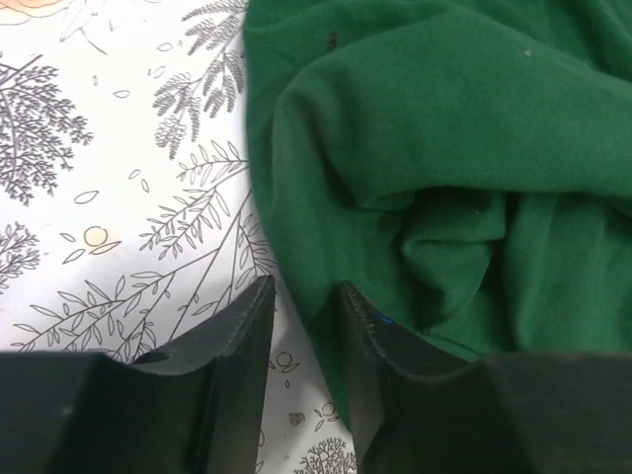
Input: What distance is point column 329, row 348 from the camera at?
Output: Depth: 149 mm.
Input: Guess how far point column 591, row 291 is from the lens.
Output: The depth is 155 mm.
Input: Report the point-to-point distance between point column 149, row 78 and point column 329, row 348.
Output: ~122 mm
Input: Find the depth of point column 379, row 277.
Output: Maybe 157 mm.
